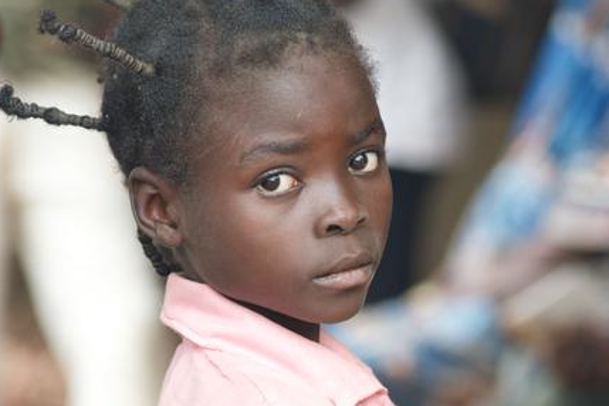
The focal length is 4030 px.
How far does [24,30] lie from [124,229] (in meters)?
0.60

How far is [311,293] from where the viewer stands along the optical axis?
347 centimetres

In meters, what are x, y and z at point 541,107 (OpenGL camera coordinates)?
(0.58, 0.23, -9.79)

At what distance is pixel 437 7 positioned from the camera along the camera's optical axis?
10.5 metres

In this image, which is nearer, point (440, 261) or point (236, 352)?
point (236, 352)

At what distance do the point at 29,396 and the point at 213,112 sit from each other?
8.43 metres

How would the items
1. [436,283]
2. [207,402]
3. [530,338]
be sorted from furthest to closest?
1. [436,283]
2. [530,338]
3. [207,402]

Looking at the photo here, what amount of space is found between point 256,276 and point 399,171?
699 cm

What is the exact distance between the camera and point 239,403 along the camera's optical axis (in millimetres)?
3392

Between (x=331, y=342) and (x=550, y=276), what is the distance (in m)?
5.19

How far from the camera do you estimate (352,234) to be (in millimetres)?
3475

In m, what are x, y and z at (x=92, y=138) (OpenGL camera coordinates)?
(-0.56, 0.17, -10.78)

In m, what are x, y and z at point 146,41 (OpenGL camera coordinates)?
(-0.14, 0.14, -3.57)

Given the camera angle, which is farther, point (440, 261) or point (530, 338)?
point (440, 261)

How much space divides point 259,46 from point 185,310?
0.89ft

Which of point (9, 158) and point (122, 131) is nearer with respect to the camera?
point (122, 131)

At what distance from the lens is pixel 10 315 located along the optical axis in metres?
12.2

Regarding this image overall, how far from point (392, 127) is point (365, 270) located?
6866 mm

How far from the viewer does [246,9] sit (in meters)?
3.52

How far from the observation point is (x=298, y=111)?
342 centimetres

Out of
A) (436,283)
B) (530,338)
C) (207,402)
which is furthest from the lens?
(436,283)

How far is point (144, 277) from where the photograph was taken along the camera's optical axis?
10.8 meters

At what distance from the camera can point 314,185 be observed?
345 centimetres
